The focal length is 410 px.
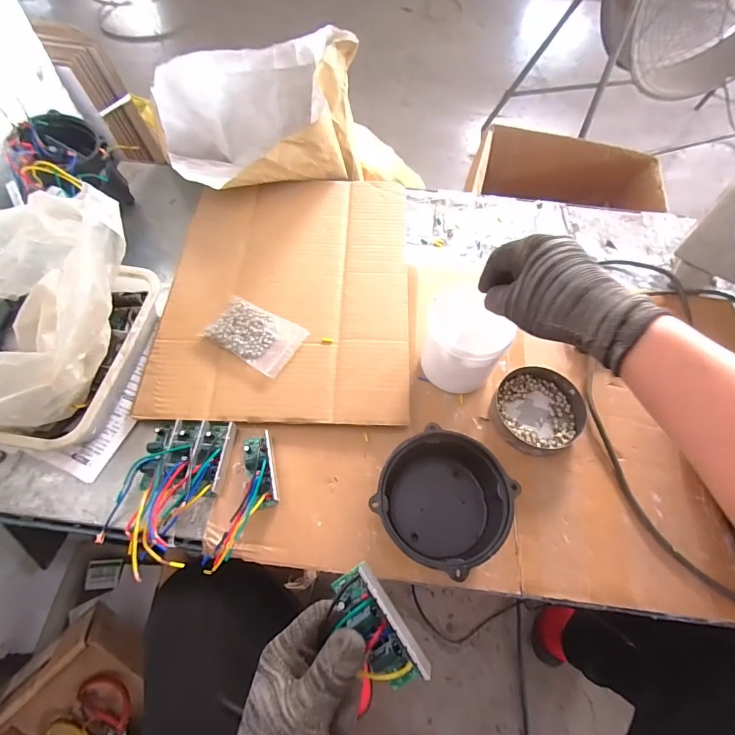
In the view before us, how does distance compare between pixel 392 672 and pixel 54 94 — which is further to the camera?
pixel 54 94

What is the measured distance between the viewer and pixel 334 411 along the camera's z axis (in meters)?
0.50

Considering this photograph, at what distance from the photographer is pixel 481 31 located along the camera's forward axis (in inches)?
77.09

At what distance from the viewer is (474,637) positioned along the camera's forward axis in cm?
87.7

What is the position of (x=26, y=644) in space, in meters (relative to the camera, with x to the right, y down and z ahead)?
(-0.571, 0.463, 0.692)

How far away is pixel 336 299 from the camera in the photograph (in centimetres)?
57.4

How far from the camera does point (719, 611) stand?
42.8cm

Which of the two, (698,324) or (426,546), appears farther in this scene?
(698,324)

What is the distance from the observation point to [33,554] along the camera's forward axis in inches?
26.35

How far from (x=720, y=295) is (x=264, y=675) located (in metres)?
0.77

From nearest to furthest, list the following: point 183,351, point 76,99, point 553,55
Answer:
point 183,351, point 76,99, point 553,55

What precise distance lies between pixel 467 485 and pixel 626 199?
86.9cm

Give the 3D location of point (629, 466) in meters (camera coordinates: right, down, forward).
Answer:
(0.315, 0.119, 0.498)

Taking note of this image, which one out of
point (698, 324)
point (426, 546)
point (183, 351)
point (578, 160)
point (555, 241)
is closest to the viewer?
point (555, 241)

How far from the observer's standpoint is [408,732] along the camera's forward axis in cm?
80.2

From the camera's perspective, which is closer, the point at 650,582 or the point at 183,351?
the point at 650,582

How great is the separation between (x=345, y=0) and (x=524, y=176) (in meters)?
1.62

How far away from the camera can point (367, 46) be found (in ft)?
5.92

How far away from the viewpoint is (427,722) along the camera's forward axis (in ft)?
2.64

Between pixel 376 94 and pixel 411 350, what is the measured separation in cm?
130.4

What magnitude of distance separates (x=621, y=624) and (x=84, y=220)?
795 mm

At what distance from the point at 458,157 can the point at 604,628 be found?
1.69 metres

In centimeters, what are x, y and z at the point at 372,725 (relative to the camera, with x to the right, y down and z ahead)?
(0.9, 70.0, 80.9)
